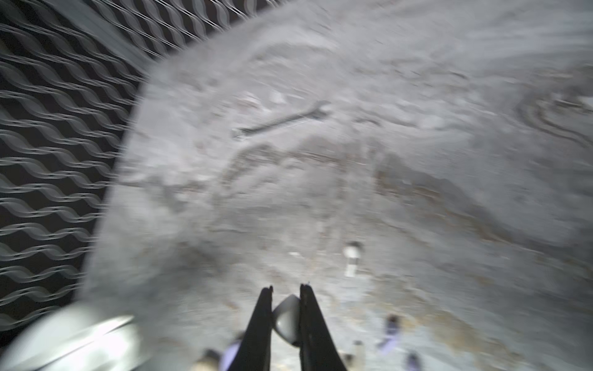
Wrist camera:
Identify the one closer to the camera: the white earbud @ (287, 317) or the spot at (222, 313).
white earbud @ (287, 317)
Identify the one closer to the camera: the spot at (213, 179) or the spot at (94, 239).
spot at (213, 179)
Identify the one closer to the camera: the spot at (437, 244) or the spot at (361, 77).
spot at (437, 244)
